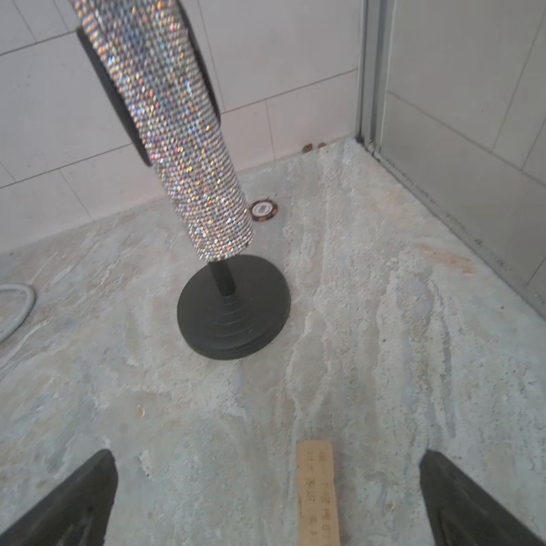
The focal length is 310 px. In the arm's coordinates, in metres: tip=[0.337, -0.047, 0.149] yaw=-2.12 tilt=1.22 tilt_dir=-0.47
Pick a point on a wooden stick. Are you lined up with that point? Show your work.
Wooden stick: at (316, 491)
Spot straight below the gripper: (311, 524)
Error right in the image ≈ 0.004 m
Error up in the image ≈ 0.016 m
Image right, in the arm's axes = (cos(yaw), sin(yaw)) = (cos(-2.12), sin(-2.12)) = (-0.522, -0.853)
Image up, in the arm's axes = (-sin(yaw), cos(yaw)) = (0.853, -0.522)
Move = error right × image right + error up × image up = 0.004 × (-0.522, -0.853) + 0.016 × (0.853, -0.522) = (0.012, -0.012) m
New position = tip + move = (0.337, -0.047) + (0.012, -0.012) = (0.349, -0.059) m
Distance to move = √(0.012² + (-0.012)²) = 0.017 m
Lined up (within 0.02 m)? 0.017 < 0.02, so yes
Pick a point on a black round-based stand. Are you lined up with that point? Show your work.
Black round-based stand: at (234, 306)
Spot straight below the gripper: (311, 524)
Error right in the image ≈ -0.058 m
Error up in the image ≈ 0.154 m
Image right, in the arm's axes = (cos(yaw), sin(yaw)) = (cos(-2.12), sin(-2.12)) = (-0.522, -0.853)
Image up, in the arm's axes = (-sin(yaw), cos(yaw)) = (0.853, -0.522)
Move = error right × image right + error up × image up = -0.058 × (-0.522, -0.853) + 0.154 × (0.853, -0.522) = (0.162, -0.031) m
New position = tip + move = (0.337, -0.047) + (0.162, -0.031) = (0.499, -0.078) m
Distance to move = √(0.162² + (-0.031)²) = 0.165 m
Lined up (within 0.02 m)? 0.165 ≥ 0.02, so no
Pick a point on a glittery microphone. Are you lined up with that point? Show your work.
Glittery microphone: at (174, 117)
Spot straight below the gripper: (311, 524)
Error right in the image ≈ -0.031 m
Error up in the image ≈ 0.111 m
Image right, in the arm's axes = (cos(yaw), sin(yaw)) = (cos(-2.12), sin(-2.12)) = (-0.522, -0.853)
Image up, in the arm's axes = (-sin(yaw), cos(yaw)) = (0.853, -0.522)
Move = error right × image right + error up × image up = -0.031 × (-0.522, -0.853) + 0.111 × (0.853, -0.522) = (0.111, -0.031) m
New position = tip + move = (0.337, -0.047) + (0.111, -0.031) = (0.448, -0.078) m
Distance to move = √(0.111² + (-0.031)²) = 0.115 m
Lined up (within 0.02 m)? 0.115 ≥ 0.02, so no
